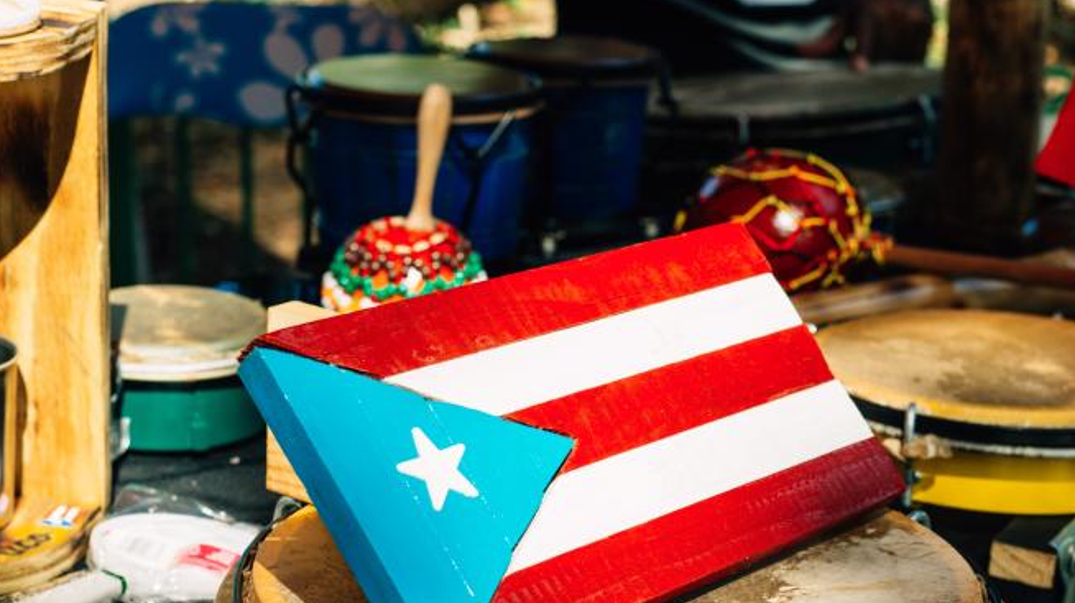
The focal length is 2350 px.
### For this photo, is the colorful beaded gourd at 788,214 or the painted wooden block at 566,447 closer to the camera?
painted wooden block

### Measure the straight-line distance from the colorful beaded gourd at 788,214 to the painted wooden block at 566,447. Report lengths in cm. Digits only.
46.6

